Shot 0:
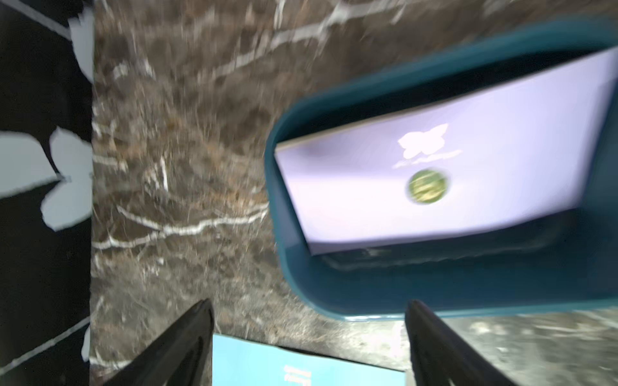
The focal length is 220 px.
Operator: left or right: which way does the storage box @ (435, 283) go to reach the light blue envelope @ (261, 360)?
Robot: left
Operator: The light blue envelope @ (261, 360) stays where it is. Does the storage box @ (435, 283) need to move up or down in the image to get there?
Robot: down
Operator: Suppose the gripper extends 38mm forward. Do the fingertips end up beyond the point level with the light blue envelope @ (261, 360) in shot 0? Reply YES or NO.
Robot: NO
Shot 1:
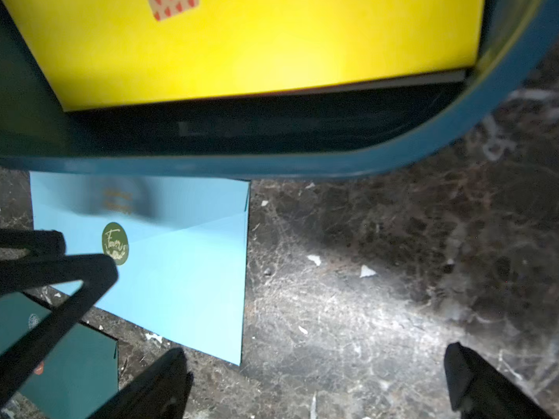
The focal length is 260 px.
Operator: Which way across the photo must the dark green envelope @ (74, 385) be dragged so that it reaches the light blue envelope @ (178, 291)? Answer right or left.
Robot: right
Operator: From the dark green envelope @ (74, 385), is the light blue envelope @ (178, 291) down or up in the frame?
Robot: up
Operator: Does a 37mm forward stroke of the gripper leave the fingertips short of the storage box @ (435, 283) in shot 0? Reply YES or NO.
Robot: YES
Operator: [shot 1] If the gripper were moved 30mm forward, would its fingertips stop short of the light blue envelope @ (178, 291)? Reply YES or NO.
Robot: YES
